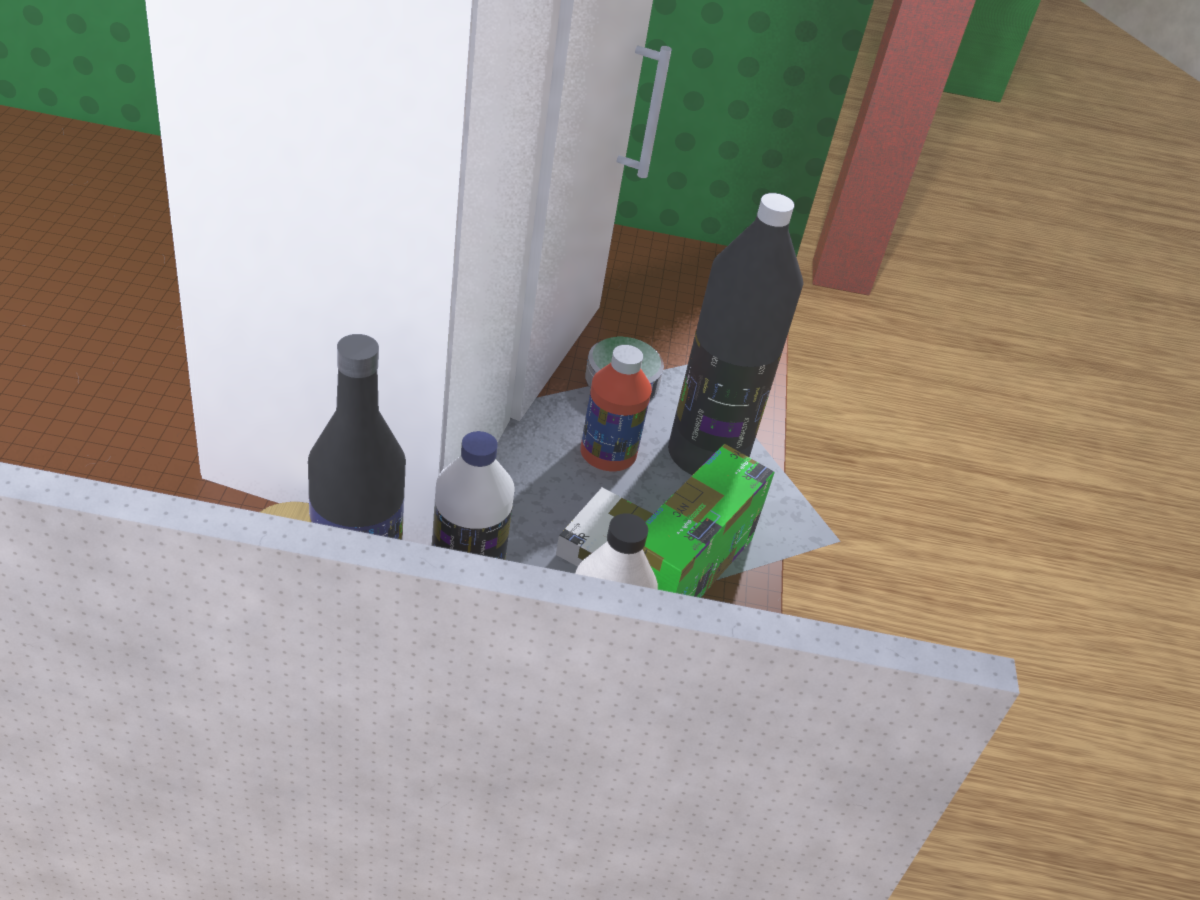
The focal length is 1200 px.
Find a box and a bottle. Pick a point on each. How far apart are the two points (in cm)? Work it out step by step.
Box: pixel (706, 522), depth ≈ 108.0 cm
Bottle: pixel (474, 500), depth ≈ 101.6 cm
Offset in the image plane ≈ 20.3 cm
Depth offset = 108.0 - 101.6 = 6.4 cm
Distance = √(offset in the image plane² + depth offset²) = √(20.3² + 6.4²) = 21.3 cm
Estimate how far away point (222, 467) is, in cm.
114.6
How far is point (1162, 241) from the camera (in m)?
3.048
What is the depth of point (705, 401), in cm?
120.1
